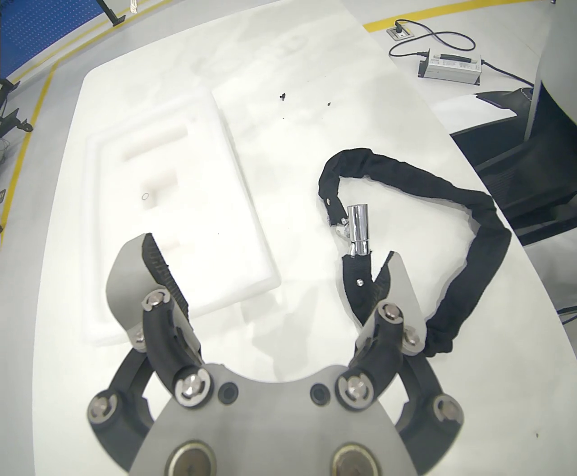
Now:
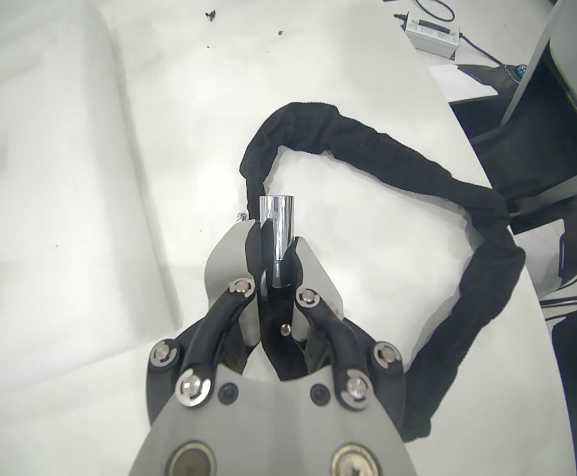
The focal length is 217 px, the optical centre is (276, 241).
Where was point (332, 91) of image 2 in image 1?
[368, 137]
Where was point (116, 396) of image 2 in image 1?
[243, 326]
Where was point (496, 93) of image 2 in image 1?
[514, 114]
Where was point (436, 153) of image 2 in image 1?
[443, 171]
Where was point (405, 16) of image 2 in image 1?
[426, 53]
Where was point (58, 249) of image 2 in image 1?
[219, 235]
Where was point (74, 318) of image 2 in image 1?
[232, 269]
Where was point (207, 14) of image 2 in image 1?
[280, 96]
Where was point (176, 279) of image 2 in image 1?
[277, 256]
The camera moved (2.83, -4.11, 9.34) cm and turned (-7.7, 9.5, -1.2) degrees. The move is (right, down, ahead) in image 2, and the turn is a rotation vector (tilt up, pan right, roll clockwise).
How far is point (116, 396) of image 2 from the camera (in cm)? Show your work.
Match in image 1: (243, 326)
Lens distortion: too large to triangulate
Depth ~ 12.6 cm
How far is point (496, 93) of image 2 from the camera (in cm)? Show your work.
Match in image 1: (514, 114)
Lens distortion: too large to triangulate
Depth ~ 43.4 cm
